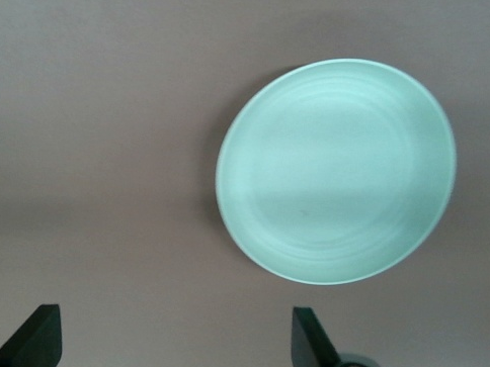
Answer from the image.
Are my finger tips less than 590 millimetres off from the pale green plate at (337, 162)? Yes
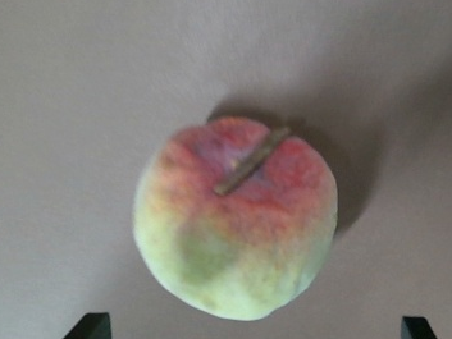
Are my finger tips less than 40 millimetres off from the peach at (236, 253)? Yes
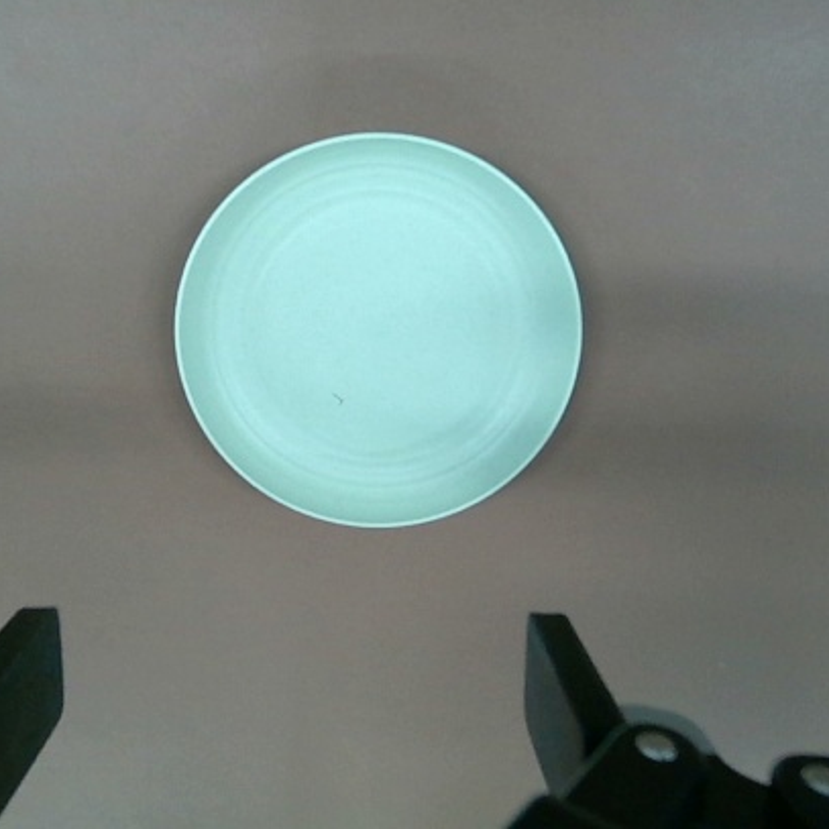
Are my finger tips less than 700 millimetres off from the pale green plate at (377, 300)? Yes
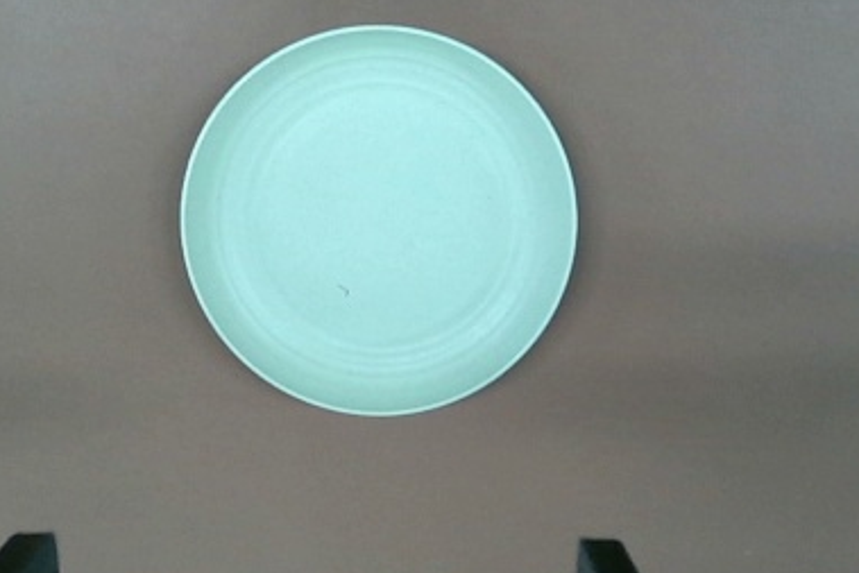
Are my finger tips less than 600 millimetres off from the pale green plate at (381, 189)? Yes
